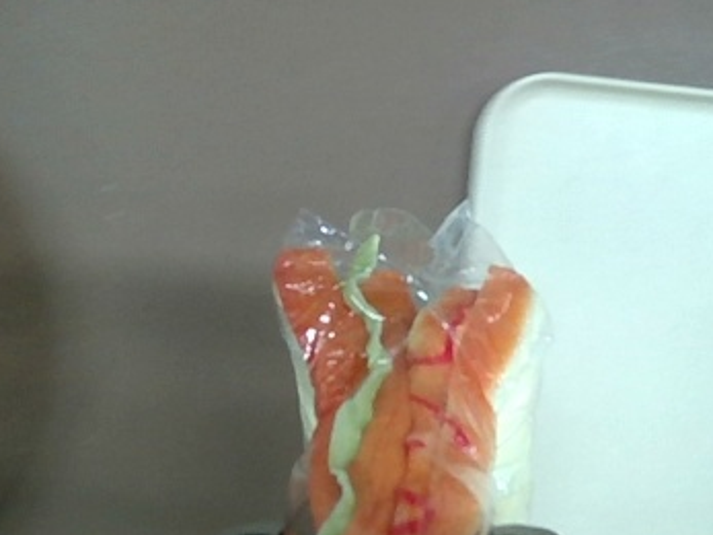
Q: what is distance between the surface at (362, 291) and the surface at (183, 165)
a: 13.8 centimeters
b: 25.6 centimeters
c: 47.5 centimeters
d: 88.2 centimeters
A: b: 25.6 centimeters
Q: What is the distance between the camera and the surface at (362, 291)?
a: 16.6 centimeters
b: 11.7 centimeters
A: a: 16.6 centimeters
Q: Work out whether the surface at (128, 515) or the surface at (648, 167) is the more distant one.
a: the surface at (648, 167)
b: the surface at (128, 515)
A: b: the surface at (128, 515)
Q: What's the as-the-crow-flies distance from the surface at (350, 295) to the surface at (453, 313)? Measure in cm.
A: 2.3 centimeters
